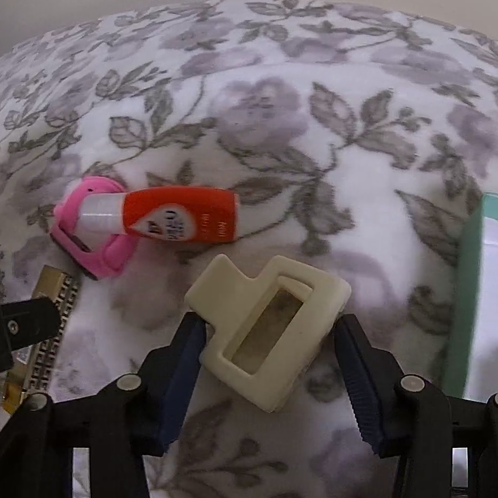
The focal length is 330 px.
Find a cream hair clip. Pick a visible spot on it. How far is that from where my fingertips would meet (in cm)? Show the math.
Where the fingertips would meet: pixel (269, 324), depth ≈ 12.9 cm
Cream hair clip: pixel (272, 328), depth ≈ 11.2 cm
Forward = object depth - fingertip depth = 11.2 - 12.9 = -1.7 cm
Right of the fingertips ≈ 0.1 cm
Down from the fingertips ≈ -0.3 cm
Straight-line distance = sqrt(forward^2 + right^2 + down^2) = sqrt((-1.7)^2 + 0.1^2 + (-0.3)^2) = 1.7 cm
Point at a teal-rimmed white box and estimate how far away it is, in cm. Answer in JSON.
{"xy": [474, 284], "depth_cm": 10.2}
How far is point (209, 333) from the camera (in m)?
0.122
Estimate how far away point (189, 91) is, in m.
0.223
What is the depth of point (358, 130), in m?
0.180
